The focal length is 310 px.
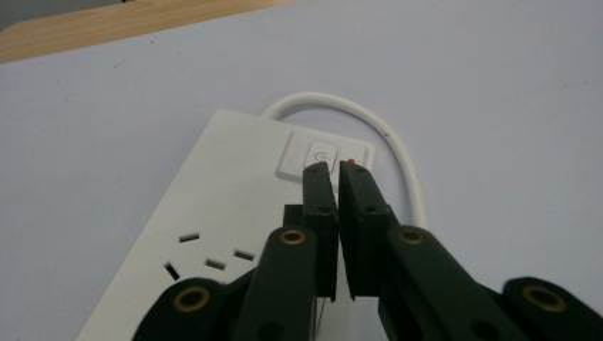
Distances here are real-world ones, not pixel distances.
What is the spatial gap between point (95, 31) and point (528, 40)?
0.365 m

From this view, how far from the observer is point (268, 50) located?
23.0 cm

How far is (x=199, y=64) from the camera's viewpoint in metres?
0.219

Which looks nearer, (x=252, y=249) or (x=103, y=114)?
(x=252, y=249)

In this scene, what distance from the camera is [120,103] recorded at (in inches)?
7.72

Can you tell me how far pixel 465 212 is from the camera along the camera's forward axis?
0.525 feet

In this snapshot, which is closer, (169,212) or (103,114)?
(169,212)

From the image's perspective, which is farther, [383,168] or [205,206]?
[383,168]

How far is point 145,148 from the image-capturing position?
0.176 metres

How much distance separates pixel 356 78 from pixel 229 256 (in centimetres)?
15.2

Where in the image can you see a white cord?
(391,141)

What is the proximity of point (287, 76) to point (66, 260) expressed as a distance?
16.4 centimetres

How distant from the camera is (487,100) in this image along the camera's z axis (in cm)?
20.7

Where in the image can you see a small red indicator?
(350, 161)

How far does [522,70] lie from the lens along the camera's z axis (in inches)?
8.87

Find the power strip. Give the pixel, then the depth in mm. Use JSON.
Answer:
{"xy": [214, 213], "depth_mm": 128}

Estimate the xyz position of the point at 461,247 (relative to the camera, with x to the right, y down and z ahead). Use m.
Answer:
(0.078, 0.038, 0.149)

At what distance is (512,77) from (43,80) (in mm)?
326

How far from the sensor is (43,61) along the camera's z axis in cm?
21.5

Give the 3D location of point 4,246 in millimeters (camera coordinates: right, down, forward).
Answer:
(-138, 35, 143)
